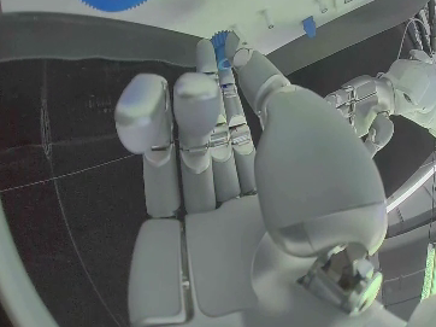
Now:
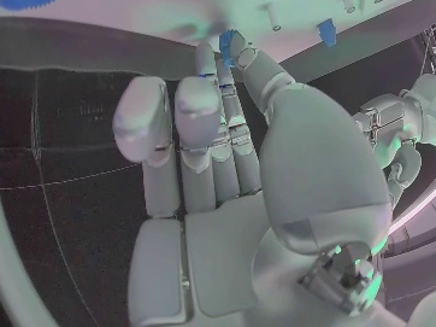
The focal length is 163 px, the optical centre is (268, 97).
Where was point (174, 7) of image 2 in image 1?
[199, 14]
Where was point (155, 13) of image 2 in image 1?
[186, 18]
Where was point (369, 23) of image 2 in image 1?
[344, 18]
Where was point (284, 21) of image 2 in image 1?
[276, 19]
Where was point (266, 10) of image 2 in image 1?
[263, 14]
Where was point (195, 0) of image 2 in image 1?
[214, 10]
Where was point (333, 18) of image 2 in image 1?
[313, 15]
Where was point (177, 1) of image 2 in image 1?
[203, 11]
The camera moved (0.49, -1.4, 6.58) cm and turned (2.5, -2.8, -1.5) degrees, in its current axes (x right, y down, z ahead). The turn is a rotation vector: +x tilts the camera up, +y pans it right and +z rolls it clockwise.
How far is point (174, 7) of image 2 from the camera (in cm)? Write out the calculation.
Same point in image 1: (199, 14)
Lens distortion: too large to triangulate
Depth ≈ 10.4 cm
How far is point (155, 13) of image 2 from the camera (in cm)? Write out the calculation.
Same point in image 1: (186, 18)
Lens distortion: too large to triangulate
Depth ≈ 10.1 cm
